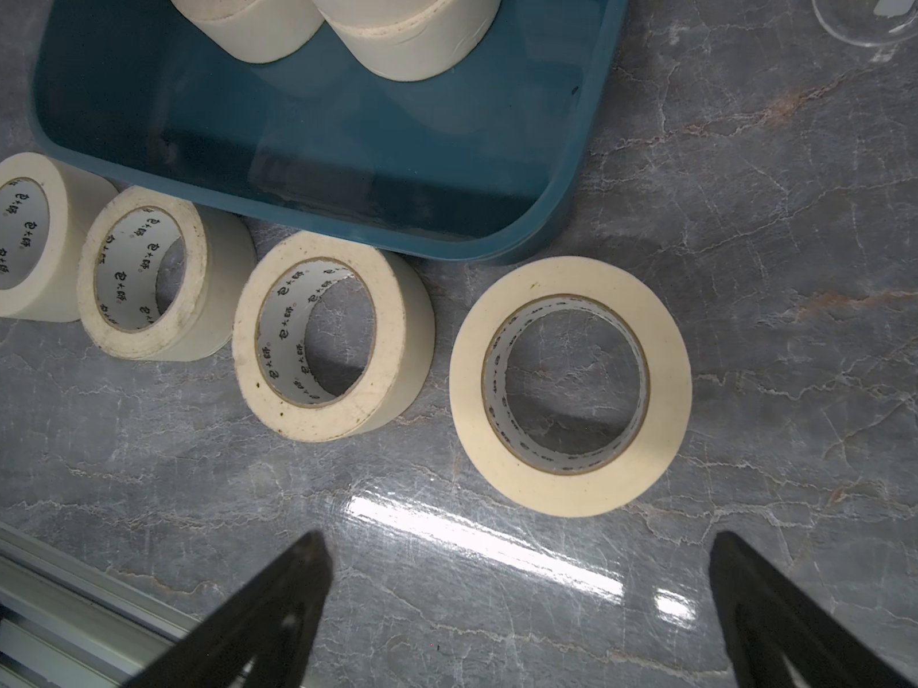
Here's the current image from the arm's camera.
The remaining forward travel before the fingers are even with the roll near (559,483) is 70 millimetres.
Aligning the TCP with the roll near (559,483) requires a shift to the right.
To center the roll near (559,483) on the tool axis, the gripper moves 20 millimetres to the right and 50 millimetres down.
